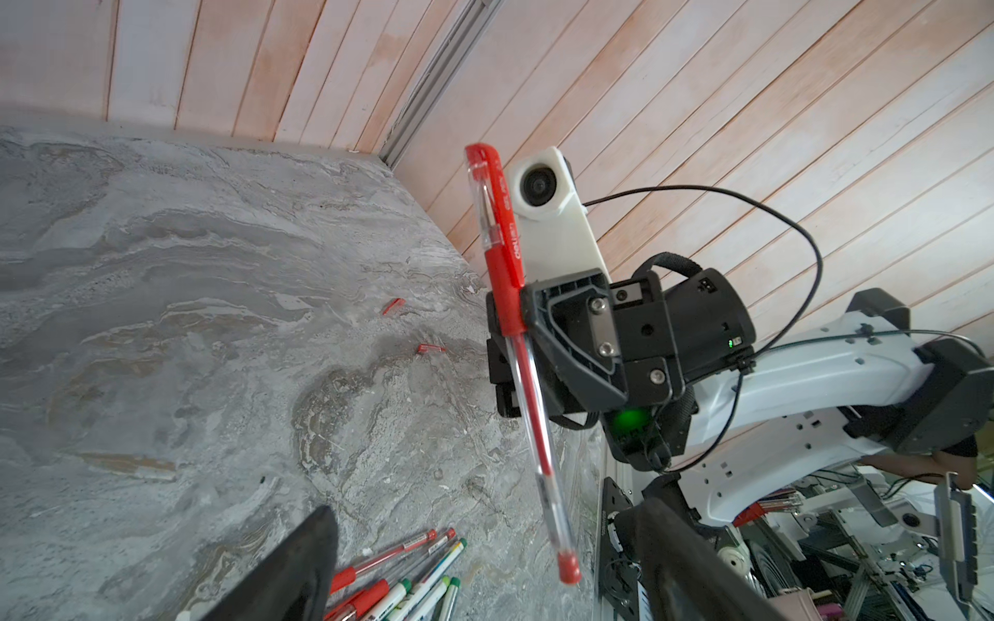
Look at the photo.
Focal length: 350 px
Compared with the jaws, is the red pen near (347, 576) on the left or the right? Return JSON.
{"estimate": "left"}
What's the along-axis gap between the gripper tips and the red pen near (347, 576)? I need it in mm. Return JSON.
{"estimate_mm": 86}
